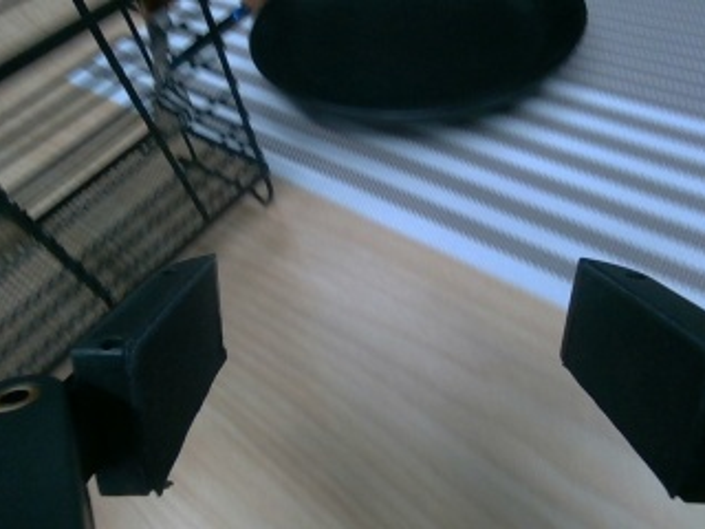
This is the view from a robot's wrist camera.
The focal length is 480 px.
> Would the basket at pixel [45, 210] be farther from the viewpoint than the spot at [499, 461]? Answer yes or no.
Yes
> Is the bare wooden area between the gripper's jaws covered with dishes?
No, there are no dishes on the wood between the jaws.
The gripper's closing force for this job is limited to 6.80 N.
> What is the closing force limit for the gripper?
The closing force limit is 6.80 N.
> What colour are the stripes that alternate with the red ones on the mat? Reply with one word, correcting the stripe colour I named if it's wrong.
Grey-not-red
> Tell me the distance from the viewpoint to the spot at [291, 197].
Around 26.3 centimetres.
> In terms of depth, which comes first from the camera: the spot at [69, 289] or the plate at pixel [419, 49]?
Going with the spot at [69, 289].
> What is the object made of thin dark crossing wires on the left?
It is a wire basket or rack.
